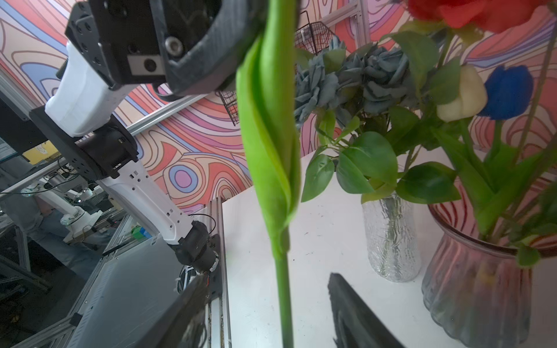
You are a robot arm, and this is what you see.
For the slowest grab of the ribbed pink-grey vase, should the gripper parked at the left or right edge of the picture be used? left
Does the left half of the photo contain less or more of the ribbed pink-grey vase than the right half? less
